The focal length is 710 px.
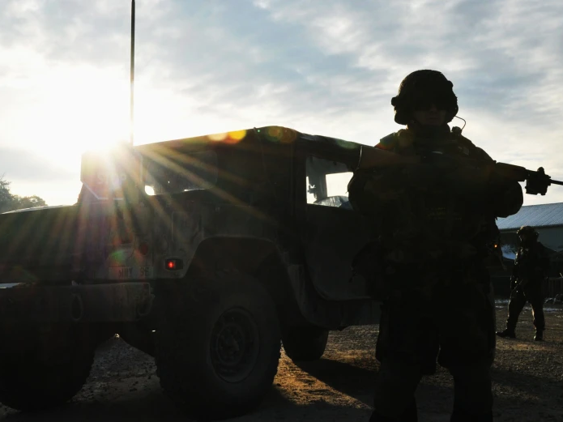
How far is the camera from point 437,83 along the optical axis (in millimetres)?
3076

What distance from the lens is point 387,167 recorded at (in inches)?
117

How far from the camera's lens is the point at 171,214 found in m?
4.43

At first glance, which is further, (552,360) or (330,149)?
(552,360)

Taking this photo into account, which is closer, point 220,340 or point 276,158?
point 220,340

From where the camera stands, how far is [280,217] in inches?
215

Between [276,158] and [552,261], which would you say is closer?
[276,158]

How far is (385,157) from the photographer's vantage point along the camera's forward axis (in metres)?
2.96

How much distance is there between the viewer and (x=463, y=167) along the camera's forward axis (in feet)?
9.82

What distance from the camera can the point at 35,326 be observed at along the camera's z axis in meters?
4.90

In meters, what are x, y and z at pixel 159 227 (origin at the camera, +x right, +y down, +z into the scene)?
(-0.76, 0.10, 4.43)

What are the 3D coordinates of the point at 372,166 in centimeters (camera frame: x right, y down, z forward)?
(38, -19, 297)

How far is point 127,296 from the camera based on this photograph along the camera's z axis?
434 cm

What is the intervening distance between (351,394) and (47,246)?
258 centimetres

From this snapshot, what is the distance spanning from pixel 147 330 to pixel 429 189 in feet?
9.38

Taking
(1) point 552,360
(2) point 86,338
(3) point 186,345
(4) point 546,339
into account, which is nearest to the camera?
(3) point 186,345

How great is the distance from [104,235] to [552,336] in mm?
8066

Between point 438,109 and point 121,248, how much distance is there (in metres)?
2.35

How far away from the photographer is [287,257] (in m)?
5.27

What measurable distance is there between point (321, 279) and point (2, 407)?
267cm

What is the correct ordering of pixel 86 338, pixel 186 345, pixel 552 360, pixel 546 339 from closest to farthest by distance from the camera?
pixel 186 345 < pixel 86 338 < pixel 552 360 < pixel 546 339

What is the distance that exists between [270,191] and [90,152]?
6.32ft

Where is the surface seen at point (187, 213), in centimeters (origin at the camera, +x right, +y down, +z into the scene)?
(-59, 2, 449)
